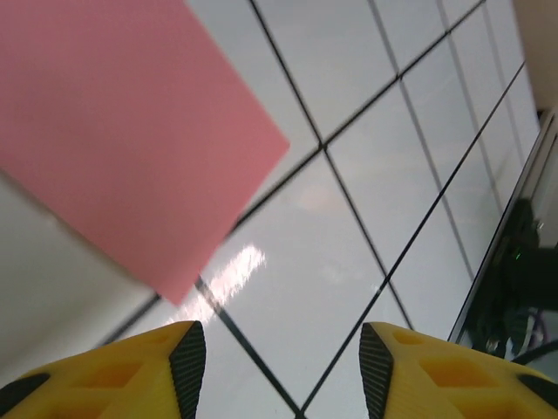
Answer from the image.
Q1. What is the Euclidean distance between point column 499, row 233 and point column 379, row 22? (in centimeters)
A1. About 26 centimeters

Q2. Point column 196, row 388 or point column 259, row 230, which one's closer?
A2. Point column 196, row 388

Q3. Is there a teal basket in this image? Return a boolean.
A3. False

Q4. Point to the sheet, then give the depth in centimeters.
A4. column 122, row 131, 13 centimeters

